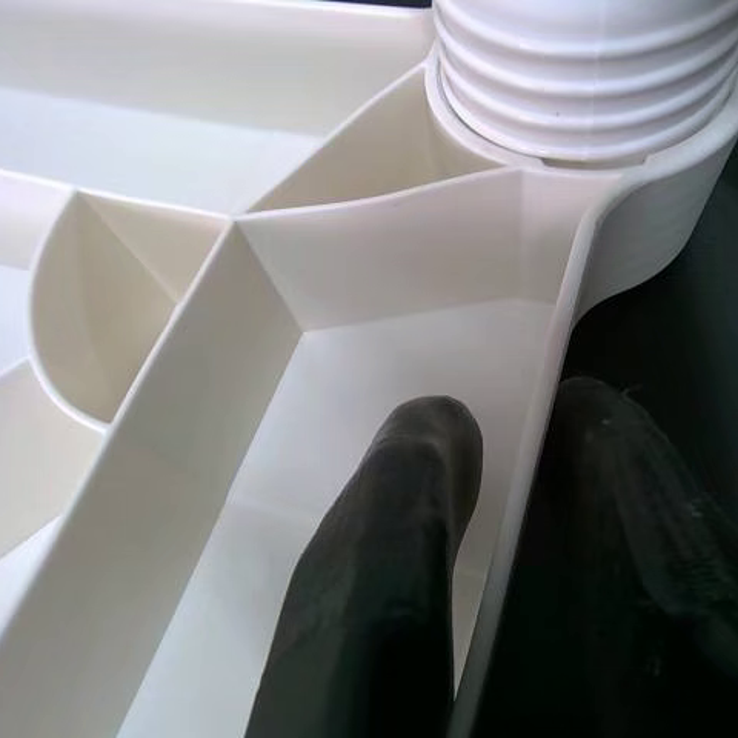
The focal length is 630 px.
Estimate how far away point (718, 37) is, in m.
0.092
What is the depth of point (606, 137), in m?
0.103
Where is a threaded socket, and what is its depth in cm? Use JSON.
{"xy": [594, 77], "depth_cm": 9.5}
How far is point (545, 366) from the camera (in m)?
0.092
